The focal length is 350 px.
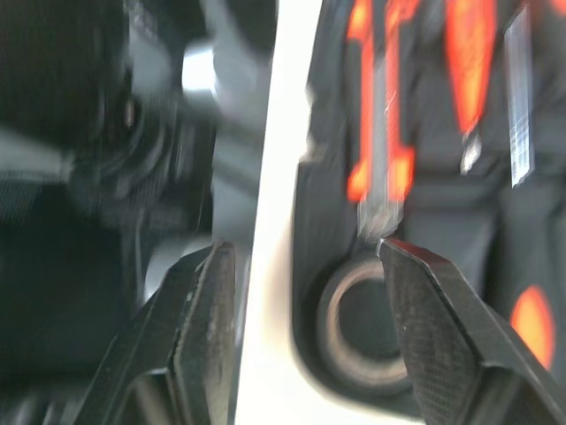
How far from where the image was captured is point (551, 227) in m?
0.133

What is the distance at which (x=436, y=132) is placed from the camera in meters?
0.153

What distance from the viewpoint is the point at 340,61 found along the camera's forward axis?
0.175 metres

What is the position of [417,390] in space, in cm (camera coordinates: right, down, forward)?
(3.0, 3.9, 7.6)

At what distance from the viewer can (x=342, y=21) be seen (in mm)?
180

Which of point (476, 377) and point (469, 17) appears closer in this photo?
point (476, 377)

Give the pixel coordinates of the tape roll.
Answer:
[363, 333]

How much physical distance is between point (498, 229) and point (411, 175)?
0.132 ft

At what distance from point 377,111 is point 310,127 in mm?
32

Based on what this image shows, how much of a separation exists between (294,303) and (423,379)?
79mm

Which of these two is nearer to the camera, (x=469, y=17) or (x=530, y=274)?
(x=530, y=274)

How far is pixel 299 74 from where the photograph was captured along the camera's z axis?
0.180m

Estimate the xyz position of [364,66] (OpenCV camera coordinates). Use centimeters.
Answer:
(4.0, -7.2, 16.9)

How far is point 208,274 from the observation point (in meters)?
0.072

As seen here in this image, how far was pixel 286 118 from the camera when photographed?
0.574 feet

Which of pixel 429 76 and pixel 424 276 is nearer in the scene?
pixel 424 276

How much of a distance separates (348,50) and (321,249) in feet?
0.337

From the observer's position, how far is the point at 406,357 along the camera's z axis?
0.275ft
